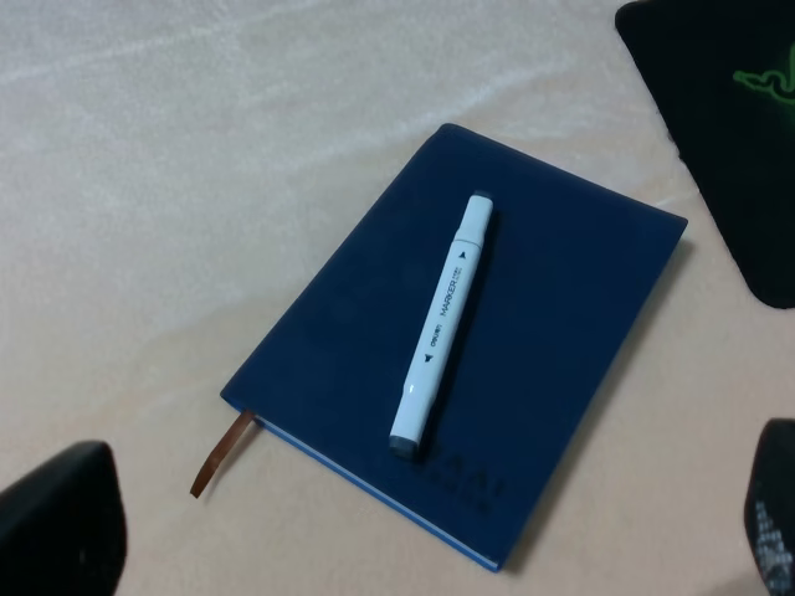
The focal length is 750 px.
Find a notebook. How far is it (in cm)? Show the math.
Location: (548, 323)
Edges: (307, 286), (574, 430)
Apparent size = sqrt((574 - 307)^2 + (430 - 286)^2) = 303 px
True size ≈ 15.0 cm
Depth = focal length * true size / apparent size = 750 * 15.0 / 303 = 37.1 cm
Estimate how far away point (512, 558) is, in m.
0.33
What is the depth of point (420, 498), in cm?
33.1
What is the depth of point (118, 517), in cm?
9.9
